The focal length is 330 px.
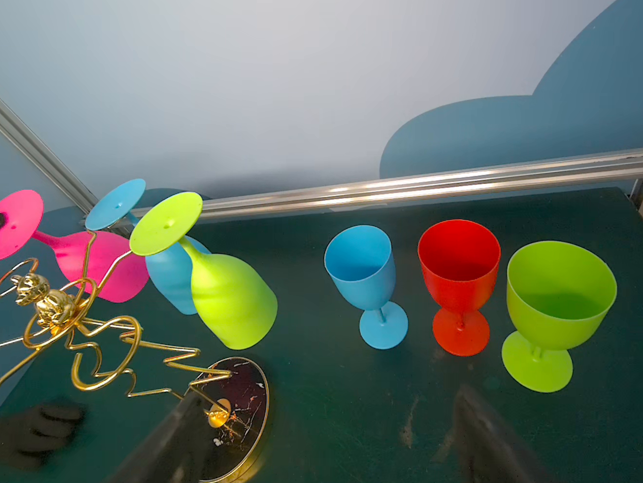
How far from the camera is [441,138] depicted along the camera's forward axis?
1.803 ft

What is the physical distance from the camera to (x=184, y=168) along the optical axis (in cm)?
73.2

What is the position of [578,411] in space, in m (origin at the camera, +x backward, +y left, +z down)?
(-0.376, -0.287, 0.176)

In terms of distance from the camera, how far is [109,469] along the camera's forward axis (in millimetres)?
516

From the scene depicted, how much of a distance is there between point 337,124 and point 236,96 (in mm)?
187

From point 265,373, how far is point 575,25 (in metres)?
0.62

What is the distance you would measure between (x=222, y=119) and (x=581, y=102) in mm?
590

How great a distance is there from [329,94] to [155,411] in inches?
22.21

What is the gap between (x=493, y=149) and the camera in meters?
0.54

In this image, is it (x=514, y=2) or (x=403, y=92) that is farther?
(x=403, y=92)

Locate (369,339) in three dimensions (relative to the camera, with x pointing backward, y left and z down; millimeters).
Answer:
(-505, -73, 137)

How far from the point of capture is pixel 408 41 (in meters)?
0.45

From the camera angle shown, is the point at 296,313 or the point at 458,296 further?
the point at 296,313

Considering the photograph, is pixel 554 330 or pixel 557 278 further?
pixel 557 278

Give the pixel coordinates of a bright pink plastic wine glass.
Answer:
(95, 267)

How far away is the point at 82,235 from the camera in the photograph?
407mm

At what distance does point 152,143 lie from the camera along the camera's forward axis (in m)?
0.70

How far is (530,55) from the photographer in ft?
1.42
